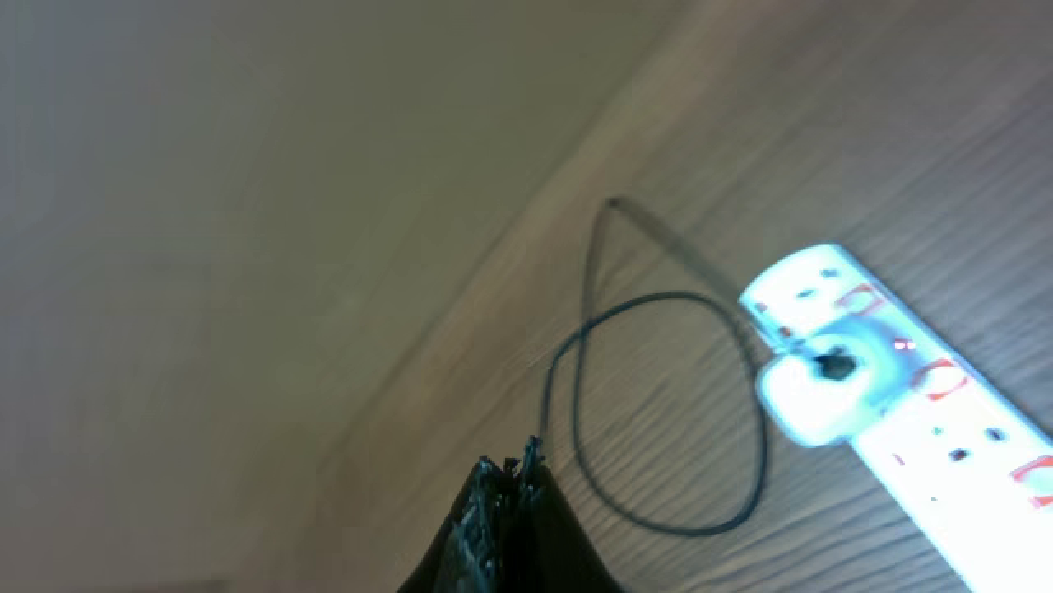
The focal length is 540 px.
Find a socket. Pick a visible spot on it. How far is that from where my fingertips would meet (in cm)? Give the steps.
Where the fingertips would meet: at (520, 490), depth ~ 9.5 cm
Socket: at (956, 452), depth ~ 25.1 cm
Forward = object depth - fingertip depth = 25.1 - 9.5 = 15.6 cm
Right of the fingertips ~ 20.7 cm
Down from the fingertips ~ 4.0 cm
Distance = sqrt(forward**2 + right**2 + down**2) = sqrt(15.6**2 + 20.7**2 + 4.0**2) = 26.2 cm
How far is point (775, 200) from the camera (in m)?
0.37
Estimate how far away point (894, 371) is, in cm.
25.3
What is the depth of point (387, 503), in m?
0.67
